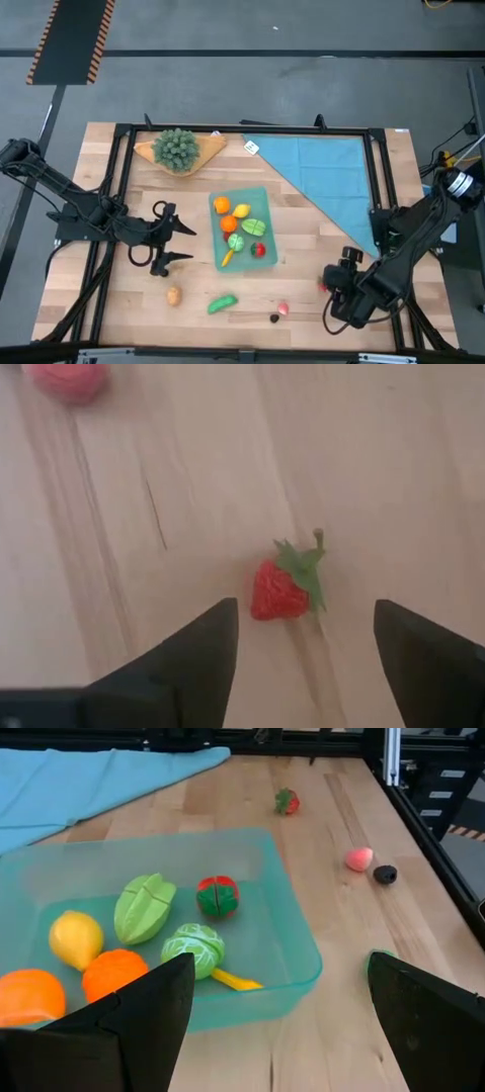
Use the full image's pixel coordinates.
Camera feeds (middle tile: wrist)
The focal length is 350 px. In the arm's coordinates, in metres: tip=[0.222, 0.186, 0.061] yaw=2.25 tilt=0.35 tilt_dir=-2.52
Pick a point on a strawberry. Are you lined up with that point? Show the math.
Strawberry: pixel (284, 587)
Where the gripper would land: (301, 594)
Offset right in the image ≈ -0.007 m
Offset up in the image ≈ 0.003 m
Image right, in the arm's axes = (cos(yaw), sin(yaw)) = (cos(2.25), sin(2.25)) = (-0.628, 0.778)
Image up, in the arm's axes = (-sin(yaw), cos(yaw)) = (-0.778, -0.628)
Move = offset right · image right + offset up · image up = -0.007 · (-0.628, 0.778) + 0.003 · (-0.778, -0.628) = (0.002, -0.007) m
Goal = tip + move = (0.222, 0.186) + (0.002, -0.007) = (0.224, 0.179) m
Distance to move = √(0.002² + (-0.007)²) = 0.007 m
Lined up (within 0.02 m)? 0.007 < 0.02, so yes
